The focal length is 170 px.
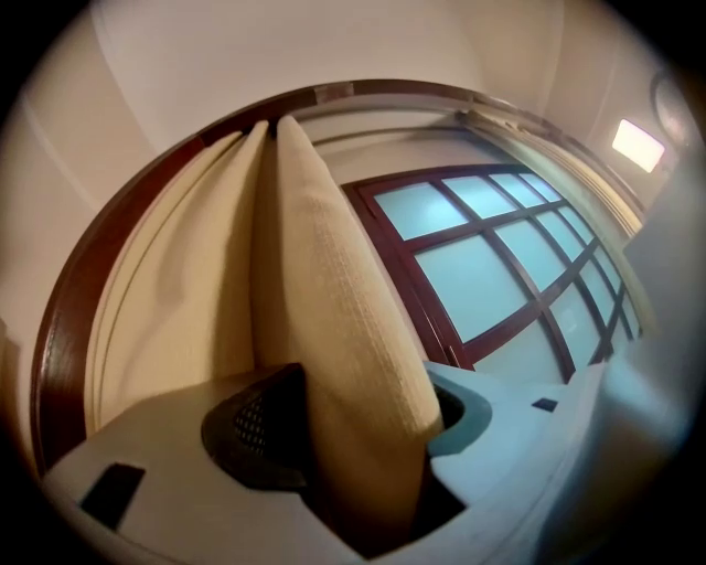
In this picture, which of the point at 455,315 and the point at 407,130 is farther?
the point at 407,130

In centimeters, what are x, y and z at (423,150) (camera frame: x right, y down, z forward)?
(34.0, -62.6, 64.6)

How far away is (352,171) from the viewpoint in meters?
0.55

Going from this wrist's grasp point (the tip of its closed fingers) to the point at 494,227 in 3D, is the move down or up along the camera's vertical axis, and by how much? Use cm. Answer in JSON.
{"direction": "up", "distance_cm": 21.2}

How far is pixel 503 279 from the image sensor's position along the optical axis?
31.9 cm

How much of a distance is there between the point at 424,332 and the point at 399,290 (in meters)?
0.09

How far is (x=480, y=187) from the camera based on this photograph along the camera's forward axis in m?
0.51

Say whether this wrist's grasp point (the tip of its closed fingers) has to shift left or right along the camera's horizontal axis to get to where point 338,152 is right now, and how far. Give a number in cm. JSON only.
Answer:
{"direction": "left", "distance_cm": 7.3}

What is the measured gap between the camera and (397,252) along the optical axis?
36.5cm

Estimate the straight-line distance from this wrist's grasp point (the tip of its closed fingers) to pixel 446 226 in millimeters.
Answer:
432

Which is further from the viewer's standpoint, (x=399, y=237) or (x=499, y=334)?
(x=399, y=237)

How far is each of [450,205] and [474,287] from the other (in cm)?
28.1

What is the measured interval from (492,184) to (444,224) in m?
0.44

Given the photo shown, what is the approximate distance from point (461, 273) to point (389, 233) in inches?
7.59

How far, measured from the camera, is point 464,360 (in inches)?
9.78

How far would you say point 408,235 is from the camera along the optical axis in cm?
39.4

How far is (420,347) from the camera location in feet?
0.87

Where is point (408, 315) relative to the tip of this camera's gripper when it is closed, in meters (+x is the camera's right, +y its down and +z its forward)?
(0.095, 0.011, 0.183)

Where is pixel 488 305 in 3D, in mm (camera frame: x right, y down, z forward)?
(289, 53, 295)

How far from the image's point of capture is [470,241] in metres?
0.38

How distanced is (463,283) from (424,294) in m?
0.10

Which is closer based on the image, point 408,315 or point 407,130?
point 408,315

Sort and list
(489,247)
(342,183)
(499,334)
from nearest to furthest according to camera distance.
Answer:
1. (499,334)
2. (489,247)
3. (342,183)

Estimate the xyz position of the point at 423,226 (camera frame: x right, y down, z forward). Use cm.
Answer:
(18.6, -14.1, 40.7)

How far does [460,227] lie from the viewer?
1.312 feet

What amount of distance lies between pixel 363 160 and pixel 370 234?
0.43 m

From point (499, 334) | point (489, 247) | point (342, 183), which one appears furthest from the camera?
point (342, 183)
